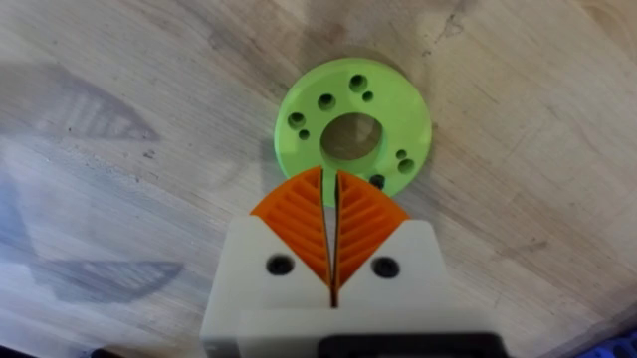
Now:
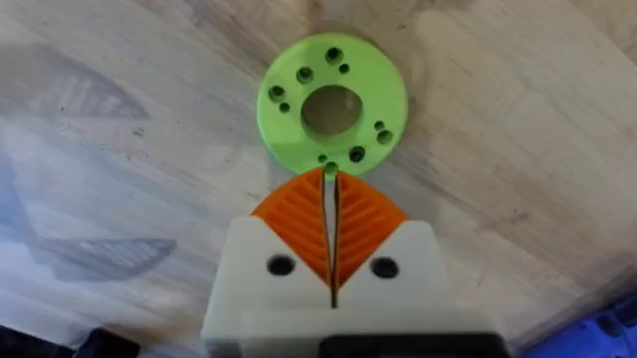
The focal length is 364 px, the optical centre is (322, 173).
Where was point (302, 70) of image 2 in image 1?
[323, 96]
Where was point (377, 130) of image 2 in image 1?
[399, 159]
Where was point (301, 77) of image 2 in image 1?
[322, 103]
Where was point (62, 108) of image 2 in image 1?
[69, 129]
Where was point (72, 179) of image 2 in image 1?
[77, 200]
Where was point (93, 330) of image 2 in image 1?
[94, 351]
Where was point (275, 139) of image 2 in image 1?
[292, 165]
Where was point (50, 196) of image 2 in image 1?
[54, 217]
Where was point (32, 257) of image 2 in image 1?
[33, 277]
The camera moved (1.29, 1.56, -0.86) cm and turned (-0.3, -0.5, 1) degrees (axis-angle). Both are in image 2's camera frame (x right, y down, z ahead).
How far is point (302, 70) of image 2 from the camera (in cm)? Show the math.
Same point in image 1: (323, 96)
Lens distortion: small
With the camera's turn undone = (323, 96) rotated by (0.3, 0.5, -1) degrees = (325, 94)
Disparity in y = 94 - 70 = 24 px
Pixels from centre = 94 - 173 = -79 px
Depth = (focal length * move down - pixels from centre * move ahead) / disparity = (364 * 1.56 - (-79) * (-0.86)) / 24 = (567.84 - 67.94) / 24 = 499.9 / 24 = 20.8 cm
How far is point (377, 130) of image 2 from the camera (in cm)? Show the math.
Same point in image 1: (399, 159)
Lens distortion: small
With the camera's turn undone = (399, 159) rotated by (0.3, 0.5, -1) degrees = (402, 156)
Disparity in y = 156 - 130 = 26 px
Pixels from centre = 156 - 173 = -17 px
Depth = (focal length * move down - pixels from centre * move ahead) / disparity = (364 * 1.56 - (-17) * (-0.86)) / 26 = (567.84 - 14.62) / 26 = 553.22 / 26 = 21.3 cm
